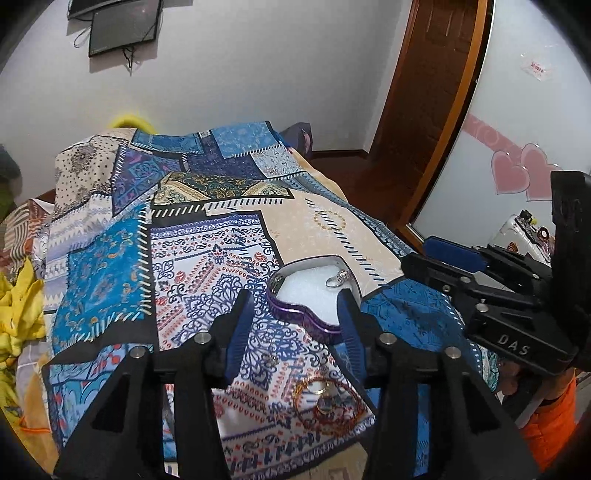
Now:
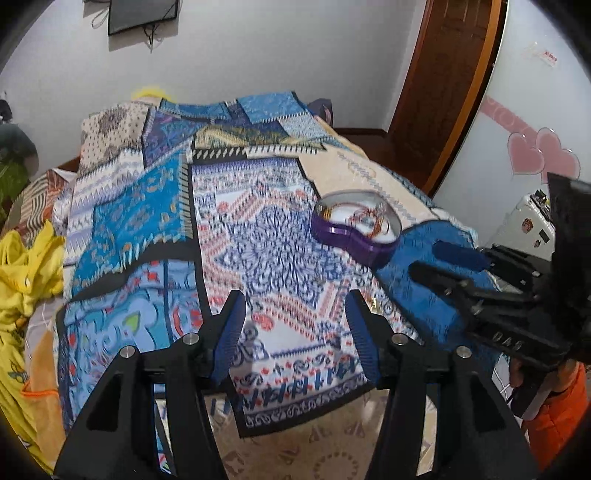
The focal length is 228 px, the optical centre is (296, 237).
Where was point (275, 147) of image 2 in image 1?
[237, 200]
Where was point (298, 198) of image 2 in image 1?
[257, 263]
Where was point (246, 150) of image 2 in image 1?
[206, 206]
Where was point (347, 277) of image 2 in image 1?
[301, 355]
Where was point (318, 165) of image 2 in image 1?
[282, 219]
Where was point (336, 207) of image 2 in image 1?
[294, 275]
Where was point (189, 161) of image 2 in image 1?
[148, 221]
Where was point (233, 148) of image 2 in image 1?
[192, 204]
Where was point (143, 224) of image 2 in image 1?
[107, 294]
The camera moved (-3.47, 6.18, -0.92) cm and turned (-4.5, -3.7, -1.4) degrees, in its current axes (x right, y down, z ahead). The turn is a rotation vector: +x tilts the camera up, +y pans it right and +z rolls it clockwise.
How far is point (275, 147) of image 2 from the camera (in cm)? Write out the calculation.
Match in image 1: (237, 200)
Lens distortion: too large to triangulate
Depth: about 35.6 cm
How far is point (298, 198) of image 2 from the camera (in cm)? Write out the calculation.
Match in image 1: (257, 263)
Lens distortion: small
Without the rotation = (257, 263) rotated by (4.5, 3.7, 1.4) degrees = (272, 244)
Parallax in y = 244 - 198 = 46 px
Pixels from centre = 244 - 237 = 7 px
Depth = (focal length * move down - pixels from centre * move ahead) / parallax = (228 * 6.18 - 7 * (-0.92)) / 46 = (1409.04 - (-6.44)) / 46 = 1415.48 / 46 = 30.8 cm
